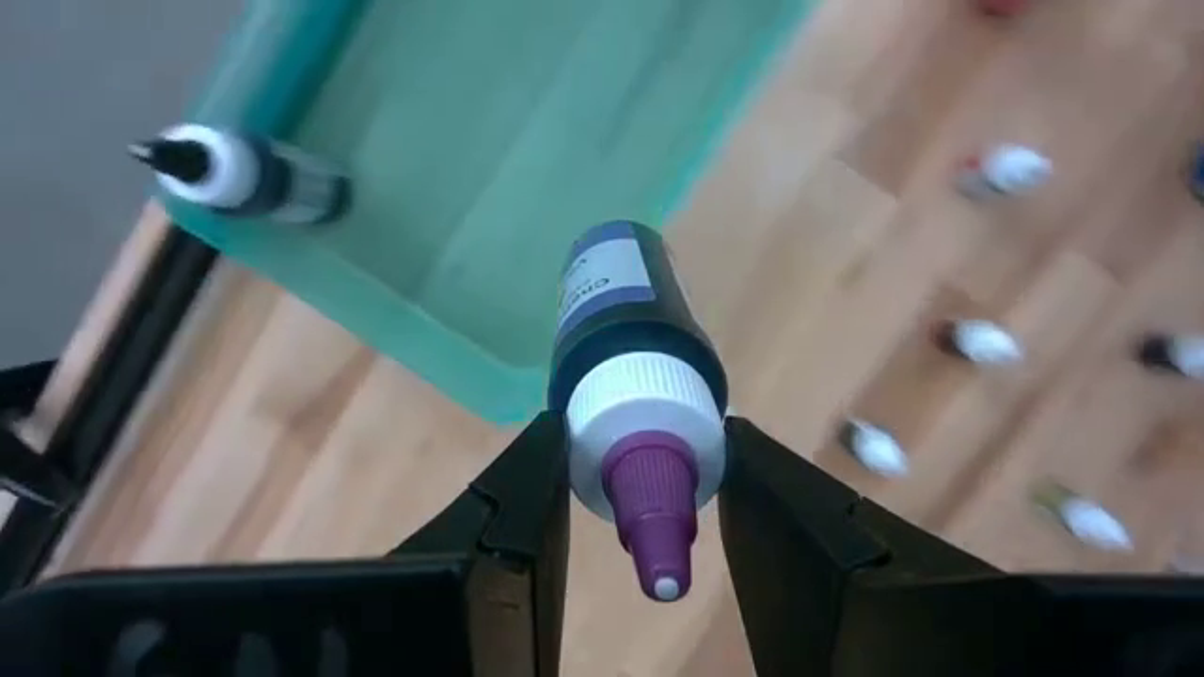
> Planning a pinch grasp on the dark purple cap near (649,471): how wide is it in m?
0.011 m
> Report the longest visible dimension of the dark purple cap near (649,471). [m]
0.024 m
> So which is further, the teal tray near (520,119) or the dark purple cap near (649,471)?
the teal tray
